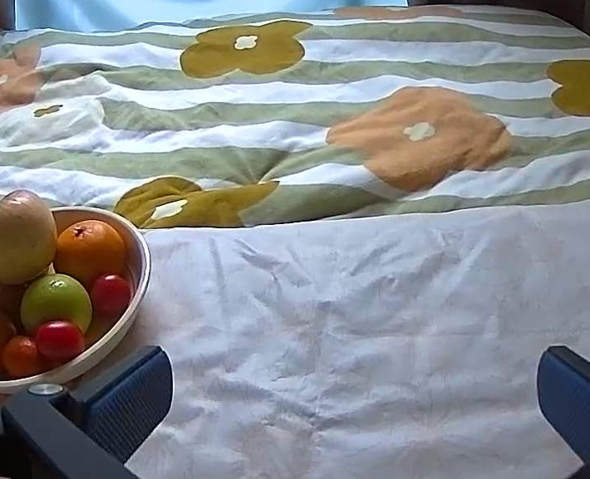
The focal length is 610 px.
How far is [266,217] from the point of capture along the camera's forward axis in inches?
33.12

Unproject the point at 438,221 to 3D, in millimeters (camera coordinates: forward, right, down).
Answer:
(533, 125, -16)

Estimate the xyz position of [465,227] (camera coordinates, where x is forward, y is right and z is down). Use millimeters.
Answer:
(516, 145, -10)

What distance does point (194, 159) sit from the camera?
0.986 metres

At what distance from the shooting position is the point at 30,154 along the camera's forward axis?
105.7 cm

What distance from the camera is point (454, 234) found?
513 mm

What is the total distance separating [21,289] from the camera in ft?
1.478

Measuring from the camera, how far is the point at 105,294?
0.452 meters

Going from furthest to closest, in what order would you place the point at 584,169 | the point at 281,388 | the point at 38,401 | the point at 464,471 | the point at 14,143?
the point at 14,143 → the point at 584,169 → the point at 281,388 → the point at 464,471 → the point at 38,401

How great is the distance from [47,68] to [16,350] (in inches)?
40.80

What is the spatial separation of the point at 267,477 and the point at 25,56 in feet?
4.216

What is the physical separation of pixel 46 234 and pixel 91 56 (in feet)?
3.113

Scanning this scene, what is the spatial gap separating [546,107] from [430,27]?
372 millimetres

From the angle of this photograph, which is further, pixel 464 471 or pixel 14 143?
pixel 14 143

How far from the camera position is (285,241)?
0.523m

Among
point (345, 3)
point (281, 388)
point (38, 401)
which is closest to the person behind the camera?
point (38, 401)

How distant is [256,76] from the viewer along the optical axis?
1.162 m

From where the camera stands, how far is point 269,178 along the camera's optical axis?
3.081 ft

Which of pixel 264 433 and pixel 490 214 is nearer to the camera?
pixel 264 433

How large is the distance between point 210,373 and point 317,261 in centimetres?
13.3

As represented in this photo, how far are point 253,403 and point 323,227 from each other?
19.4 centimetres

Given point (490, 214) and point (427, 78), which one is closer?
point (490, 214)

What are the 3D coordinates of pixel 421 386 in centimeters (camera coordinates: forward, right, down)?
(39.9, 8.3, 9.8)
